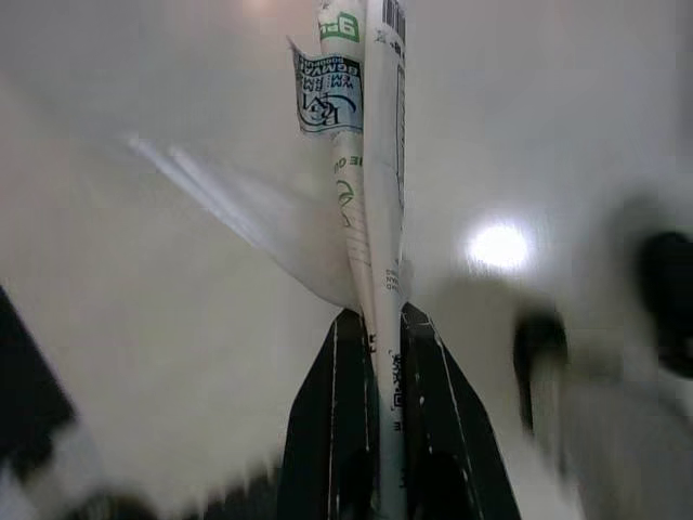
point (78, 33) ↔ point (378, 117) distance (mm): 1056
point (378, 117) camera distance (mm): 102
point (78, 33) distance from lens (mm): 885
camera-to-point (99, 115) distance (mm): 861
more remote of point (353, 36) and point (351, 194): point (353, 36)
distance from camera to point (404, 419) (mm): 77
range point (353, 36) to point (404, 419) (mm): 102
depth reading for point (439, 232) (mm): 654
